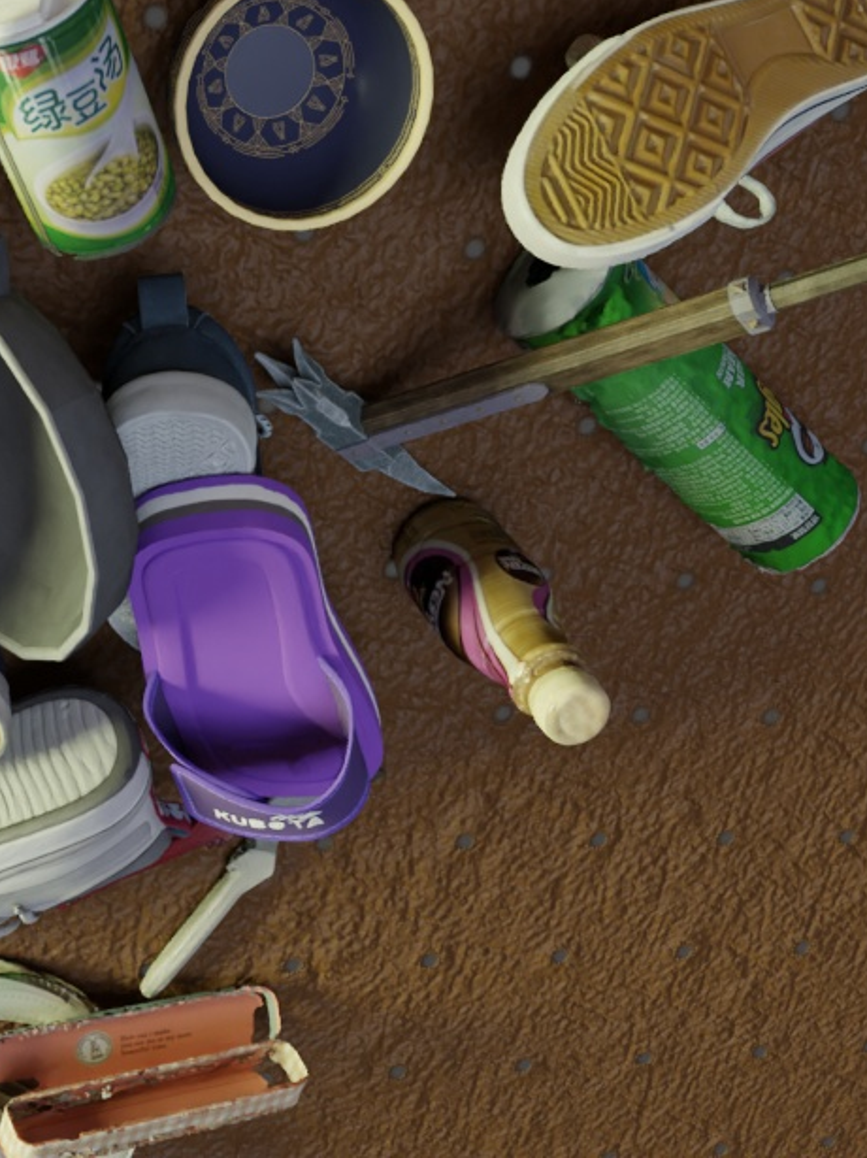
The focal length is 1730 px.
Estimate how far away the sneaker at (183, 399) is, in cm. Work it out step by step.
Edge pixels: (149, 275), (202, 476)
Actual size across the line of sight ≈ 9.7 cm
Size in the image = √((202 − 149)² + (476 − 275)²) = 208 px
Distance from the camera = focal length × actual size ÷ size in the image = 1730 × 9.7 ÷ 208 = 80.7 cm
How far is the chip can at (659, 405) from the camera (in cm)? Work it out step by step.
Edge pixels: (525, 253), (835, 547)
Actual size across the line of sight ≈ 21.4 cm
Size in the image = √((835 − 525)² + (547 − 253)²) = 427 px
Distance from the camera = focal length × actual size ÷ size in the image = 1730 × 21.4 ÷ 427 = 86.7 cm
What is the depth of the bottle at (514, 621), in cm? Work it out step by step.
Edge pixels: (407, 514), (603, 730)
Actual size across the line of sight ≈ 14.1 cm
Size in the image = √((603 − 407)² + (730 − 514)²) = 292 px
Distance from the camera = focal length × actual size ÷ size in the image = 1730 × 14.1 ÷ 292 = 83.5 cm
